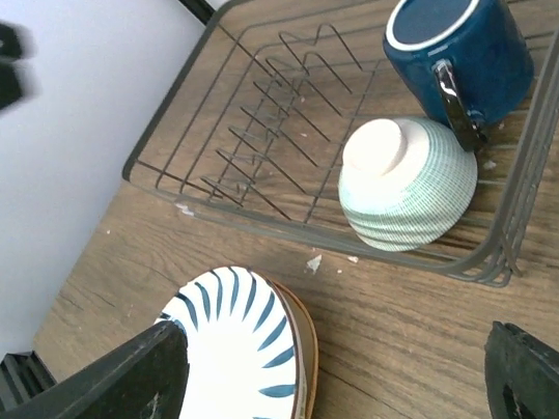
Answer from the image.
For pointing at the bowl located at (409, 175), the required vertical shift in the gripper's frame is down.
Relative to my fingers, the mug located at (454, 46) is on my right.
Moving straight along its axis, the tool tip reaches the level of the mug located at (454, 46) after 20.3 cm.
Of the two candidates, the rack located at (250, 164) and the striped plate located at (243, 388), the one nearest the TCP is the striped plate.
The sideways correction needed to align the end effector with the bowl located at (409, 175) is 5.0 cm right.
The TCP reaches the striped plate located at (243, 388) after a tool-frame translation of 7.0 cm left, 19.0 cm down and 14.7 cm forward.
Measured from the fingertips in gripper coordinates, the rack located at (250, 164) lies 10.7 cm left, 10.2 cm down and 40.7 cm forward.
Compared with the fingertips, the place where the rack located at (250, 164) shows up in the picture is higher.
